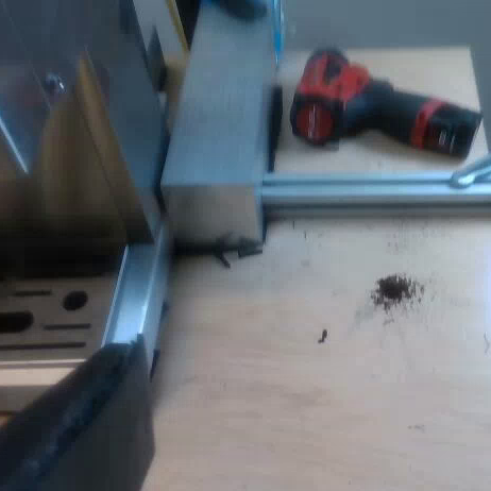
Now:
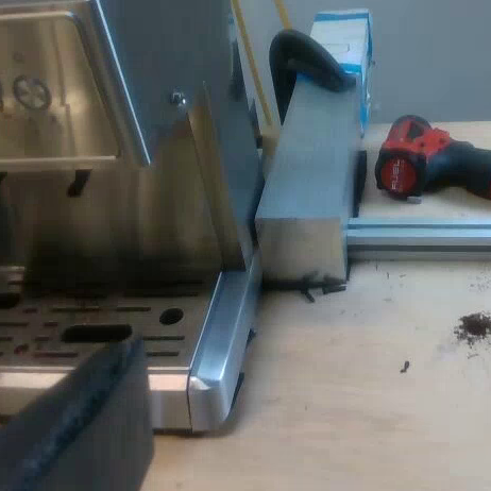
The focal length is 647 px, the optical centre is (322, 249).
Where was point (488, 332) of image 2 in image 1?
[404, 295]
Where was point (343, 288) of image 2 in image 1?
[260, 251]
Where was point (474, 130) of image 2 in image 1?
[395, 59]
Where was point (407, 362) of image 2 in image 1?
[325, 331]
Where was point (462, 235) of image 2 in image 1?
[380, 192]
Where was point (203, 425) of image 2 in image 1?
hidden
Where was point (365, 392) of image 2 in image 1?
[283, 366]
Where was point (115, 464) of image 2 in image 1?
on the gripper
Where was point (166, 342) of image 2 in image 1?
[72, 331]
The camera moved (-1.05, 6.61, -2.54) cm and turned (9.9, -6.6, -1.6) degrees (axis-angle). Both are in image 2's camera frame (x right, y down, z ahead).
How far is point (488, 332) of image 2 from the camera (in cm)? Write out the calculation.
Match in image 1: (404, 295)
Lens distortion: small
Corrected for the turn = (404, 295) rotated by (-9.9, 6.6, 1.6) degrees = (482, 416)
Disparity in y = 416 - 332 = 84 px
Pixels from centre = 416 - 249 = 167 px
Depth = (focal length * move down - pixels from centre * move ahead) / disparity = (647 * 6.61 - 167 * (-2.54)) / 84 = (4276.67 - (-424.18)) / 84 = 4700.85 / 84 = 56.0 cm
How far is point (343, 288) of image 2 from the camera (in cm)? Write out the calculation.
Match in image 1: (260, 251)
Lens distortion: small
Corrected for the turn = (260, 251) rotated by (-9.9, 6.6, 1.6) degrees = (333, 363)
Disparity in y = 363 - 288 = 75 px
Pixels from centre = 363 - 249 = 114 px
Depth = (focal length * move down - pixels from centre * move ahead) / disparity = (647 * 6.61 - 114 * (-2.54)) / 75 = (4276.67 - (-289.56)) / 75 = 4566.23 / 75 = 60.9 cm
